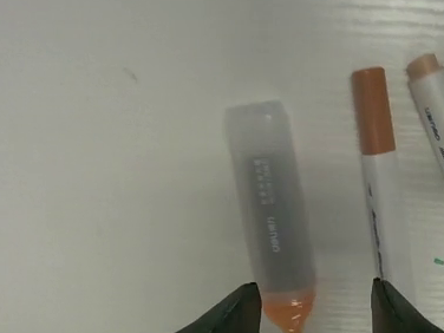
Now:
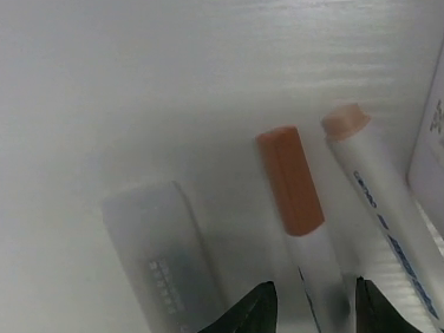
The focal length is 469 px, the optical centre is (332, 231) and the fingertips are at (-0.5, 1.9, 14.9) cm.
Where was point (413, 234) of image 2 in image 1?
out of view
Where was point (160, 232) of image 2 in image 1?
[264, 142]
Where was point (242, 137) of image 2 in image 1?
[341, 73]
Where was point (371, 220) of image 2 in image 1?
[433, 152]
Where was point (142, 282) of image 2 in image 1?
[245, 184]
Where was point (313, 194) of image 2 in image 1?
[389, 123]
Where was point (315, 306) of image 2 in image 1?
[378, 219]
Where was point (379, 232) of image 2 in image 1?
[439, 162]
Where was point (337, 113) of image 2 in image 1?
[418, 60]
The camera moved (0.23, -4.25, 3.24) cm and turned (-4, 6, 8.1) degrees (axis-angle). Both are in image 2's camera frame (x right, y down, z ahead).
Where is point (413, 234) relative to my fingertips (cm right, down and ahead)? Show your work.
Match in image 1: out of view, so can't triangulate
Depth by eye ≈ 14.5 cm
Right of the camera = (x − centre x) × depth / focal length = (413 − 332) × 14.5 / 469 = 2.5 cm
Down from the camera = (y − centre y) × depth / focal length = (234 − 231) × 14.5 / 469 = 0.1 cm
Offset = (right, down, depth) − fingertips = (2.5, 0.1, 14.5) − (-0.5, 1.9, 14.9) = (3.0, -1.8, -0.4) cm
Between the fingers? maybe
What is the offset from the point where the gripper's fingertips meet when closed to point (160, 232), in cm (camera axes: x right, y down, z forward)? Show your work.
Match in image 1: (264, 142)
Lens distortion: small
Without the rotation = (264, 142) rotated by (4, -6, -8.1) degrees = (197, 120)
Shift in y = 120 − 232 = -112 px
Pixels from centre = 120 − 231 = -111 px
Depth = (focal length × move down − pixels from centre × move ahead) / shift = (469 × (-4.25) − (-111) × 3.24) / (-112) = (-1993.25 − (-359.64)) / (-112) = -1633.61 / (-112) = 14.6 cm
Right of the camera = (x − centre x) × depth / focal length = (160 − 332) × 14.6 / 469 = -5.4 cm
Down from the camera = (y − centre y) × depth / focal length = (232 − 231) × 14.6 / 469 = 0.0 cm
Offset = (right, down, depth) − fingertips = (-5.4, 0.0, 14.6) − (-0.5, 1.9, 14.9) = (-4.9, -1.9, -0.3) cm
Between the fingers? maybe
